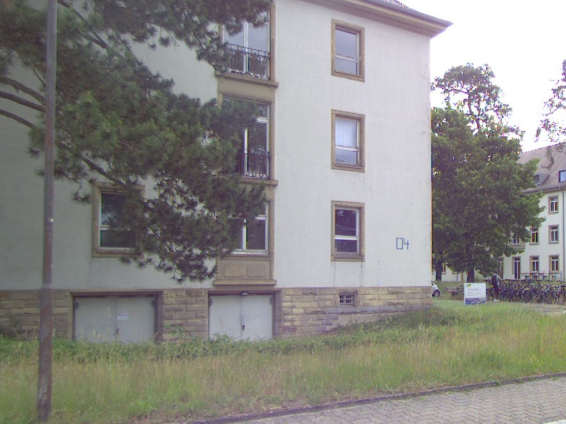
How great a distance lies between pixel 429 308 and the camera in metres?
20.8

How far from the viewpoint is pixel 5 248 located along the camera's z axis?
1679 cm

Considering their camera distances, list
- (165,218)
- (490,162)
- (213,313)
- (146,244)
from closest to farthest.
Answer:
(146,244)
(165,218)
(213,313)
(490,162)

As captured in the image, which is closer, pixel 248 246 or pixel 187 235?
pixel 187 235

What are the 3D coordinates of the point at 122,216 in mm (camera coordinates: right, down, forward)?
(-3016, 119, 10948)

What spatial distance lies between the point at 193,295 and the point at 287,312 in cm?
351

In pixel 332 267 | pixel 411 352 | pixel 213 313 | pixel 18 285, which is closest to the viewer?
pixel 411 352

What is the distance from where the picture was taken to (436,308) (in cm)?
2069

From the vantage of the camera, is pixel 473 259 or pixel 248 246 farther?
pixel 473 259

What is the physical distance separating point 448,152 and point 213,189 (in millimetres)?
25584

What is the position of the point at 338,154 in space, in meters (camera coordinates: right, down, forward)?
(2.60, -2.51, 25.12)

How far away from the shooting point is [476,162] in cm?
3479

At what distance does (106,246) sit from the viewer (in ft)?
58.3

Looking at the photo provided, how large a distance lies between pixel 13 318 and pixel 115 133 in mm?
9884

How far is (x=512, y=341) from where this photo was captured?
8.18m

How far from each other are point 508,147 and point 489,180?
5.68 meters

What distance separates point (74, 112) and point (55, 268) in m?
10.4

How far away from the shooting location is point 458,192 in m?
36.9

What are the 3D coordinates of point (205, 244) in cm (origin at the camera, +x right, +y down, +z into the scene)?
(-161, 67, 1188)

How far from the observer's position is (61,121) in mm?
8321

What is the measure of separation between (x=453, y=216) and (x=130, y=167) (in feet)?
94.6

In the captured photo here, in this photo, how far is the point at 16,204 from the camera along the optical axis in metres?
17.0

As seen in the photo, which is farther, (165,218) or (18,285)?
(18,285)
